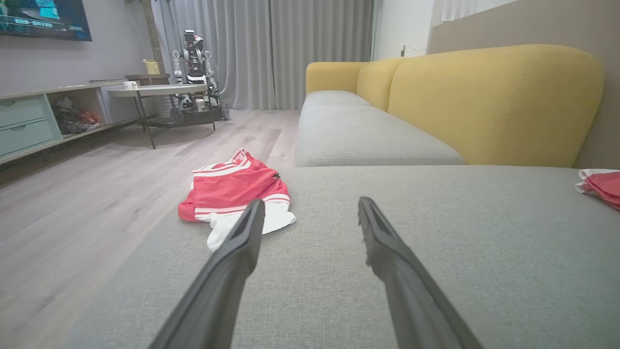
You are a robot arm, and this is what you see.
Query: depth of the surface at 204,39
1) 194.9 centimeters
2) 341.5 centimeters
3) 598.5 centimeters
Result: 2) 341.5 centimeters
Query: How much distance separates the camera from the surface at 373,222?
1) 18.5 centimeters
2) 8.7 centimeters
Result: 2) 8.7 centimeters
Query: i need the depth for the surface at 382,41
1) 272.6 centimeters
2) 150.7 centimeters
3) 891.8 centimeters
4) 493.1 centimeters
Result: 1) 272.6 centimeters
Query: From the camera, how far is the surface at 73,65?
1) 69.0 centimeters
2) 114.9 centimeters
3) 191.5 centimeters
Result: 3) 191.5 centimeters
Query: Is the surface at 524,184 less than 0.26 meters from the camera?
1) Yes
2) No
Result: 2) No
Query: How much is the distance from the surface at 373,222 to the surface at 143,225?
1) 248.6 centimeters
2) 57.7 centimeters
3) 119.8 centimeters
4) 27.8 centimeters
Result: 3) 119.8 centimeters
